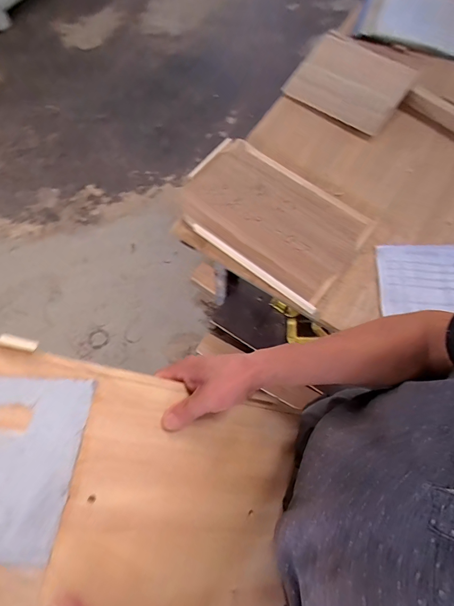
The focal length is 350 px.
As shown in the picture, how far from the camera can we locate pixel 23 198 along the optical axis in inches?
69.67

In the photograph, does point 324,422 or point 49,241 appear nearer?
point 324,422

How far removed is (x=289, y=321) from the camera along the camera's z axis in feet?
4.644

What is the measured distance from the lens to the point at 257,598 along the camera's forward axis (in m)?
0.409

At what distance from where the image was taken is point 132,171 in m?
1.756

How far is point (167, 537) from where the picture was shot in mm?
375

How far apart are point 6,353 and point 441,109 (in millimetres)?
1218

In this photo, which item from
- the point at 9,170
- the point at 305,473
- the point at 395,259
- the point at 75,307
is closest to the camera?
the point at 305,473

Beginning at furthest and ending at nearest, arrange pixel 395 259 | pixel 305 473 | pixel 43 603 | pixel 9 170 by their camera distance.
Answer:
1. pixel 9 170
2. pixel 395 259
3. pixel 305 473
4. pixel 43 603

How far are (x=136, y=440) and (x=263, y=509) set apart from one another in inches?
7.55

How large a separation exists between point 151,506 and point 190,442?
7.4cm

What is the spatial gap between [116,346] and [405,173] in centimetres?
127.5

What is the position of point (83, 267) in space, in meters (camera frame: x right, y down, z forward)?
(-0.699, -0.172, 1.695)

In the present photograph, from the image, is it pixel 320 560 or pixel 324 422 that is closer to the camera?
pixel 320 560

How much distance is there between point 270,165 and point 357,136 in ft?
0.972

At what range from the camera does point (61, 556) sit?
1.044 feet

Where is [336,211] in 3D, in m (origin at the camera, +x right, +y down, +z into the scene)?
(0.267, -0.222, 0.849)

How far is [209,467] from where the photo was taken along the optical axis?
412mm

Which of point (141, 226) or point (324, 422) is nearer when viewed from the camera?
point (324, 422)

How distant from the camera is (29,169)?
1817mm

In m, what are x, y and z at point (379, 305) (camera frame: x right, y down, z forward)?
(0.340, 0.004, 0.778)

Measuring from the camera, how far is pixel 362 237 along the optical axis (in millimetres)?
836

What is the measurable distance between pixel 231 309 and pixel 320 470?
3.515 ft
